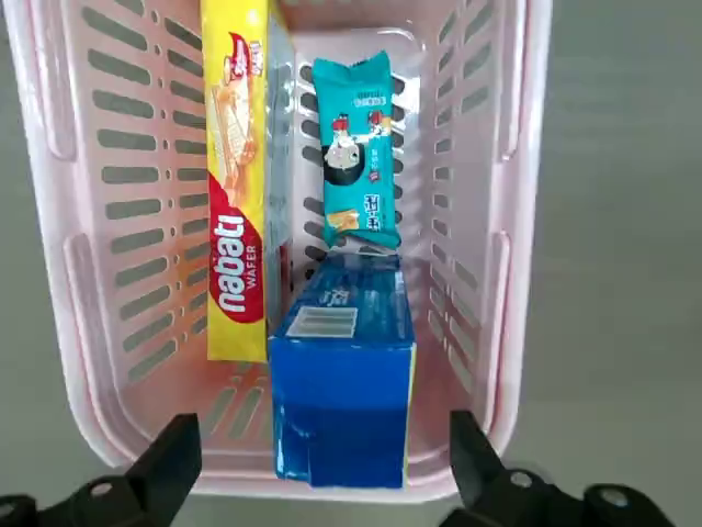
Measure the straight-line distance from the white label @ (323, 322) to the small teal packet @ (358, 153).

137 mm

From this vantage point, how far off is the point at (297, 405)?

159 mm

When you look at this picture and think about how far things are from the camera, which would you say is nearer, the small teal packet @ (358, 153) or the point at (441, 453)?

The point at (441, 453)

